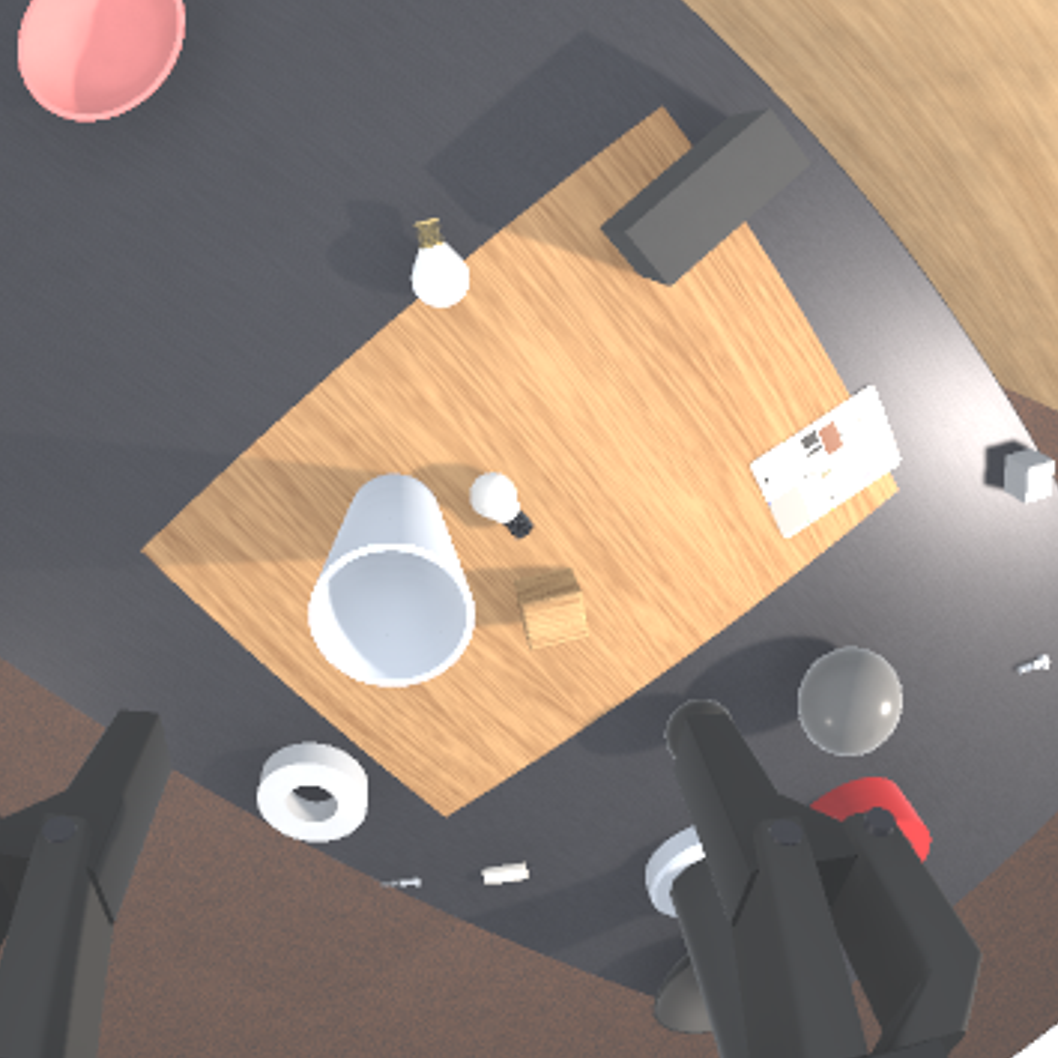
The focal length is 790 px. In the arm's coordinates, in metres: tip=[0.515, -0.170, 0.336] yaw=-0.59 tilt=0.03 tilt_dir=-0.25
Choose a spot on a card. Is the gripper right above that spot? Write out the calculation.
Card: at (826, 461)
Spot straight below the gripper: (410, 372)
Error right in the image ≈ 0.227 m
Error up in the image ≈ -0.043 m
Image right, in the arm's axes = (cos(yaw), sin(yaw)) = (cos(-0.59), sin(-0.59)) = (0.831, -0.556)
Image up, in the arm's axes = (-sin(yaw), cos(yaw)) = (0.556, 0.831)
Move = error right × image right + error up × image up = 0.227 × (0.831, -0.556) + (-0.043) × (0.556, 0.831) = (0.165, -0.162) m
New position = tip + move = (0.515, -0.170) + (0.165, -0.162) = (0.680, -0.332) m
Length of the move = √(0.165² + (-0.162)²) = 0.231 m
Lined up (within 0.02 m)? 0.231 ≥ 0.02, so no
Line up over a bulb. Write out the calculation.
Bulb: at (437, 267)
Spot straight below the gripper: (410, 372)
Error right in the image ≈ 0.012 m
Error up in the image ≈ 0.052 m
Image right, in the arm's axes = (cos(yaw), sin(yaw)) = (cos(-0.59), sin(-0.59)) = (0.831, -0.556)
Image up, in the arm's axes = (-sin(yaw), cos(yaw)) = (0.556, 0.831)
Move = error right × image right + error up × image up = 0.012 × (0.831, -0.556) + 0.052 × (0.556, 0.831) = (0.039, 0.037) m
New position = tip + move = (0.515, -0.170) + (0.039, 0.037) = (0.554, -0.133) m
Length of the move = √(0.039² + 0.037²) = 0.054 m
Lined up already (within 0.02 m)? 0.054 ≥ 0.02, so no
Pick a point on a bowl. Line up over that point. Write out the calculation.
Bowl: at (100, 34)
Spot straight below the gripper: (410, 372)
Error right in the image ≈ -0.146 m
Error up in the image ≈ 0.172 m
Image right, in the arm's axes = (cos(yaw), sin(yaw)) = (cos(-0.59), sin(-0.59)) = (0.831, -0.556)
Image up, in the arm's axes = (-sin(yaw), cos(yaw)) = (0.556, 0.831)
Move = error right × image right + error up × image up = -0.146 × (0.831, -0.556) + 0.172 × (0.556, 0.831) = (-0.026, 0.224) m
New position = tip + move = (0.515, -0.170) + (-0.026, 0.224) = (0.489, 0.054) m
Length of the move = √((-0.026)² + 0.224²) = 0.226 m
Lined up already (within 0.02 m)? 0.226 ≥ 0.02, so no
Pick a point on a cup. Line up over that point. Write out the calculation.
Cup: at (393, 593)
Spot straight below the gripper: (410, 372)
Error right in the image ≈ -0.009 m
Error up in the image ≈ -0.098 m
Image right, in the arm's axes = (cos(yaw), sin(yaw)) = (cos(-0.59), sin(-0.59)) = (0.831, -0.556)
Image up, in the arm's axes = (-sin(yaw), cos(yaw)) = (0.556, 0.831)
Move = error right × image right + error up × image up = -0.009 × (0.831, -0.556) + (-0.098) × (0.556, 0.831) = (-0.062, -0.076) m
New position = tip + move = (0.515, -0.170) + (-0.062, -0.076) = (0.453, -0.246) m
Length of the move = √((-0.062)² + (-0.076)²) = 0.098 m
Lined up already (within 0.02 m)? 0.098 ≥ 0.02, so no
